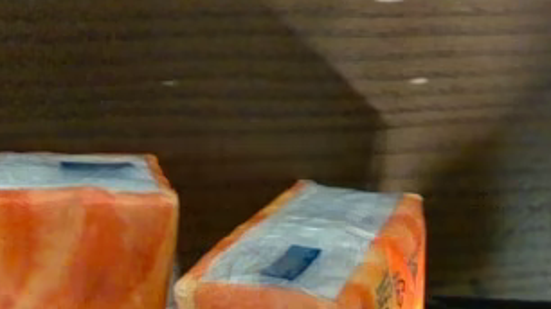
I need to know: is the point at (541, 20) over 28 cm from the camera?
no
